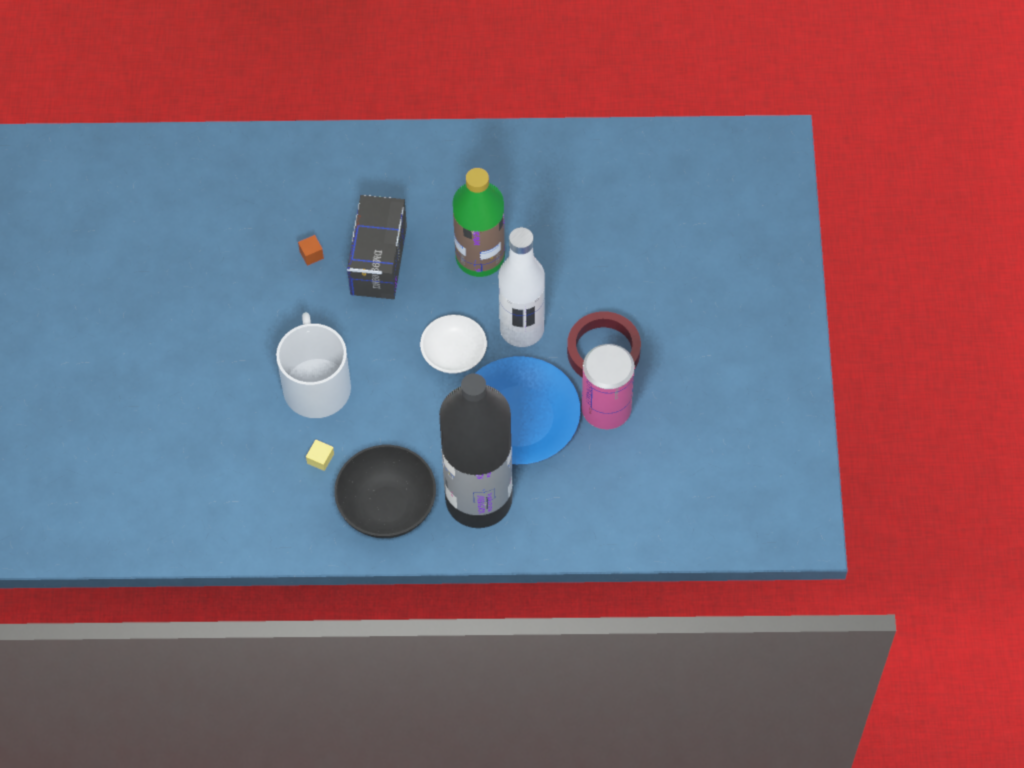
From where this photo was taken, how far away is the bottle at <521, 292>?

3.23 m.

From where this photo was taken, how far away is point <745, 91>?

4.44 m.

From where this photo was taken, how far away is the can at <607, 386>?

3.18 m.

From where this photo was taken, how far away is the block at <310, 250>?

3.40 m.

From where this photo was taken, how far away is the bowl at <453, 344>?

3.35 m.

From where this photo was taken, how far away is point <493, 21>?

4.52 m.

